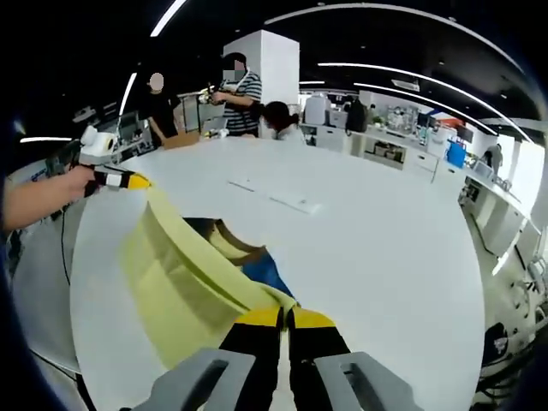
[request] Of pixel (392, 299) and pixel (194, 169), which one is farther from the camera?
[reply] Pixel (194, 169)
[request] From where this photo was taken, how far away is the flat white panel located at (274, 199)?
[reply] 44 centimetres
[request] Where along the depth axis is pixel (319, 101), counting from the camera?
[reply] 194 centimetres
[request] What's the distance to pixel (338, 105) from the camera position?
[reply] 409 centimetres
